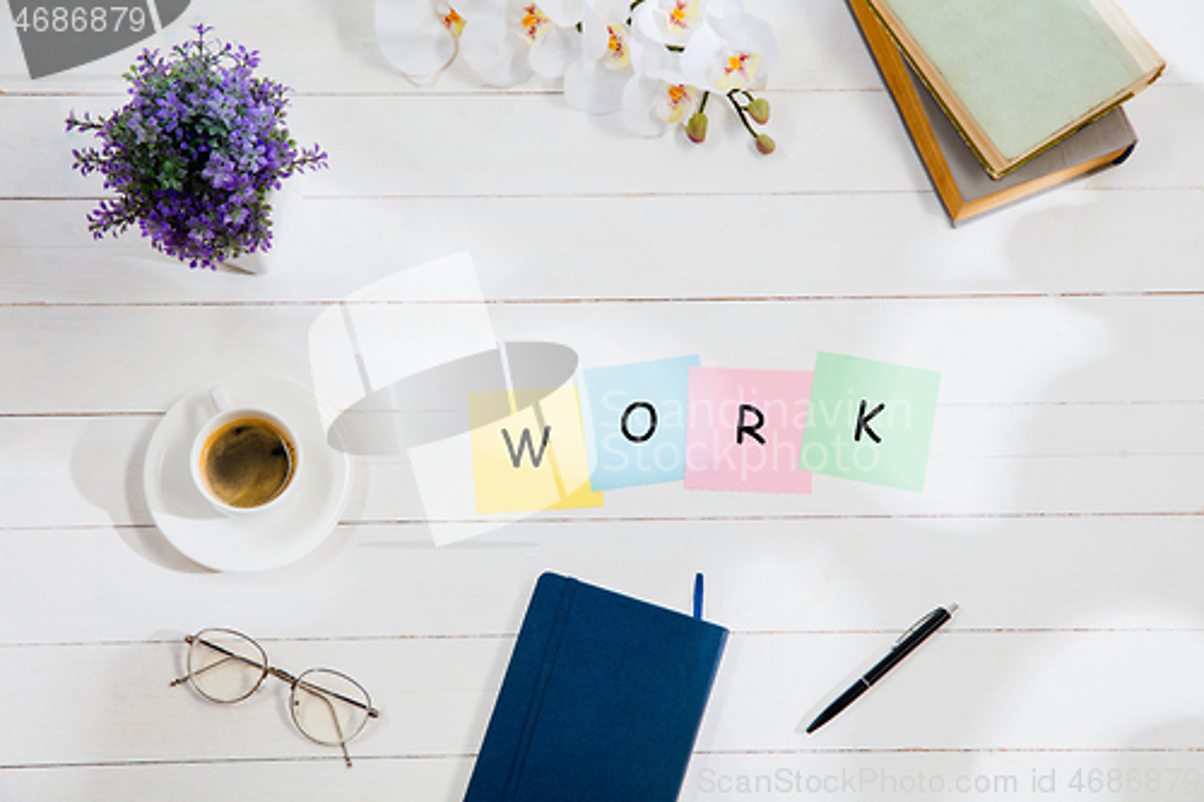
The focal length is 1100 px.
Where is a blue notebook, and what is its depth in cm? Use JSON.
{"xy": [598, 699], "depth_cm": 66.3}
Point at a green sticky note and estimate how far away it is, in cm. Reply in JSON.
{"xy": [870, 422], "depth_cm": 70.1}
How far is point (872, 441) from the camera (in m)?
0.700
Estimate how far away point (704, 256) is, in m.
0.715
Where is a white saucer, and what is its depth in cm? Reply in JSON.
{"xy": [246, 531], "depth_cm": 66.1}
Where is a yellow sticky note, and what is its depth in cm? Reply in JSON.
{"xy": [528, 451], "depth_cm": 69.8}
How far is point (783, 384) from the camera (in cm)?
70.5
